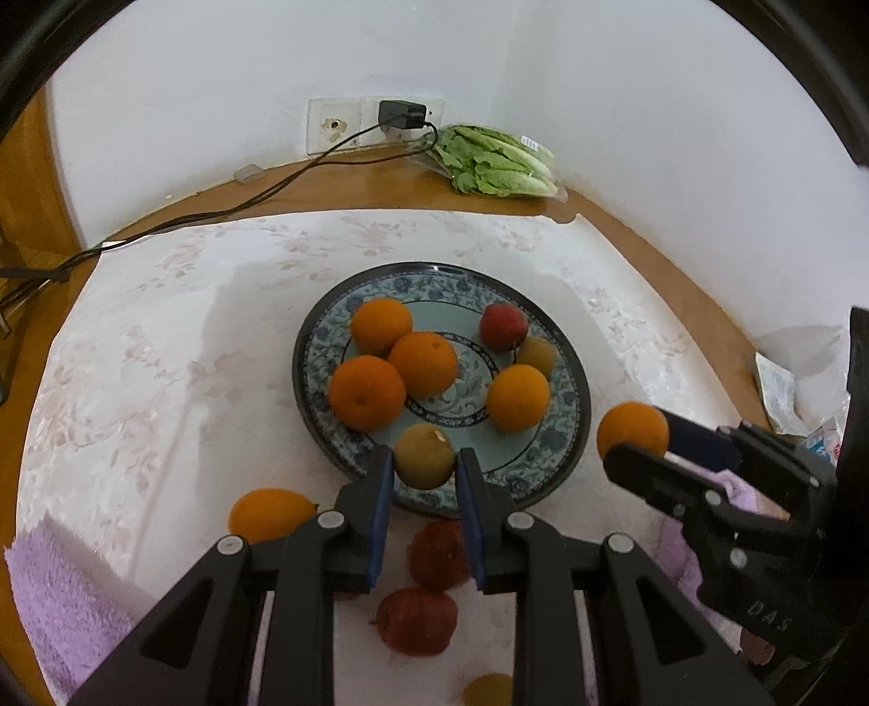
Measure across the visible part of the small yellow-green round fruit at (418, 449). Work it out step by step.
True span ≈ 2.4 cm
Edges: (408, 428), (437, 487)
Span in pixels = √((437 - 408)² + (487 - 428)²) = 66 px
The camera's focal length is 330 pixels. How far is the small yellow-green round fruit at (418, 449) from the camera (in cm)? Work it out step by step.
Distance = focal length × true span / span in pixels = 330 × 2.4 / 66 = 12.0 cm
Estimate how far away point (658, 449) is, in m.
0.11
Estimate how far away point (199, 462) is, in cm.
13.7
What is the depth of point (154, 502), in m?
0.12
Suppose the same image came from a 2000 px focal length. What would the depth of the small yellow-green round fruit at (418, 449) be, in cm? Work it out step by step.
Distance = focal length × true span / span in pixels = 2000 × 2.4 / 66 = 72.7 cm
